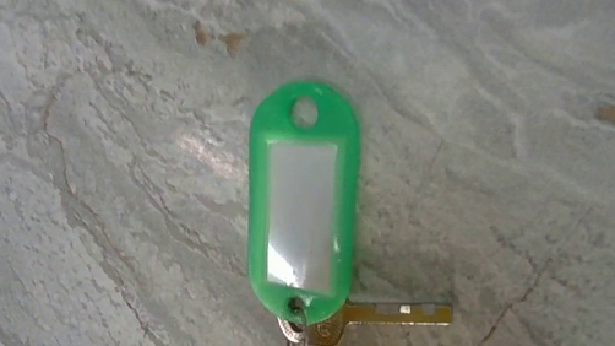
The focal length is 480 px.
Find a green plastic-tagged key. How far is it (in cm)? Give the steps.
Pixel: (303, 161)
Endpoints: (299, 323), (306, 81)
Apparent size = √((306 - 299)² + (323 - 81)²) = 242 px
Real size ≈ 4.9 cm
Depth = focal length × real size / apparent size = 480 × 4.9 / 242 = 9.7 cm
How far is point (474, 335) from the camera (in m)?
0.090
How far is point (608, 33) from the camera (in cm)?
7.1
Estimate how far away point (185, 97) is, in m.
0.103
